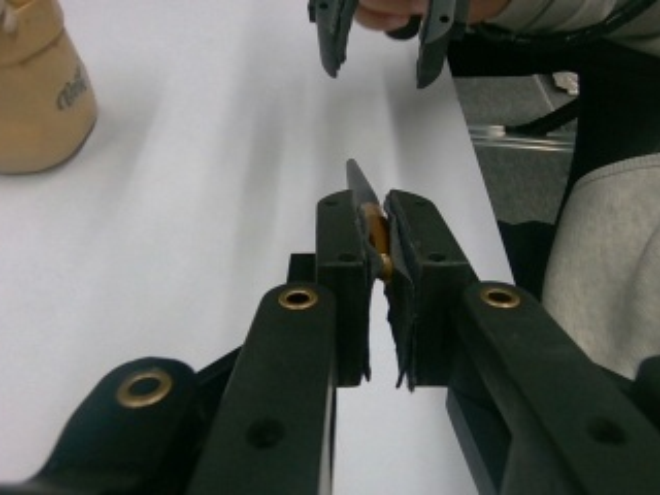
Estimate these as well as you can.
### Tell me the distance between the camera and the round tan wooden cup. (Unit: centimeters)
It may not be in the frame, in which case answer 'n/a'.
Approximately 21.7 cm

